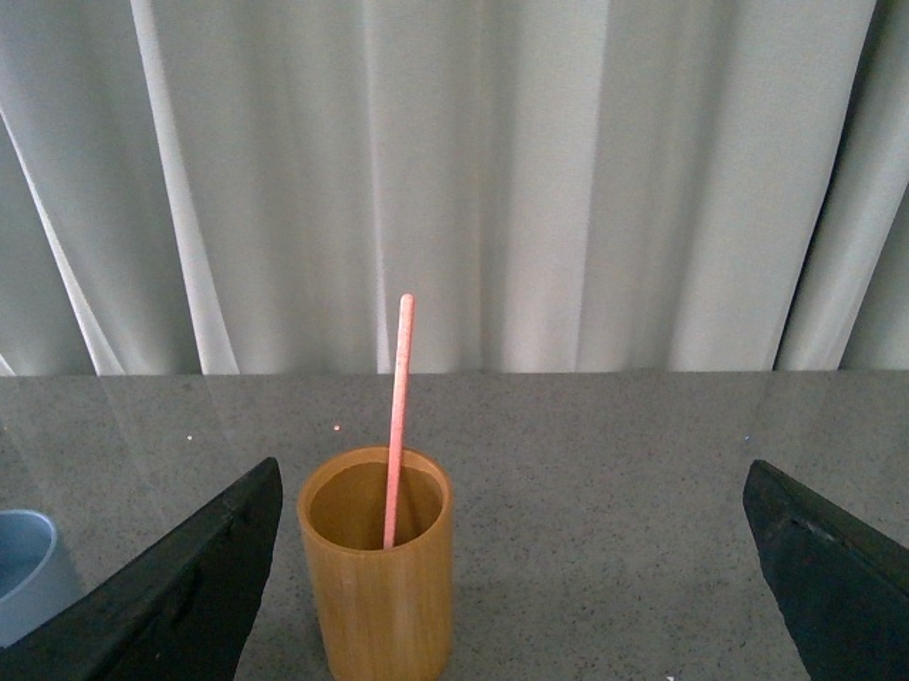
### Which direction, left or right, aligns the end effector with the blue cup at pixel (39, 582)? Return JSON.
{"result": "left"}

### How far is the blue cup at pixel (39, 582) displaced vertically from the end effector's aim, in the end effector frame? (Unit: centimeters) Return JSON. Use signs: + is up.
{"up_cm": -17.7}

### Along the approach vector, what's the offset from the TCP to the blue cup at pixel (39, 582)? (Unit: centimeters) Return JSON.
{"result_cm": 11.1}

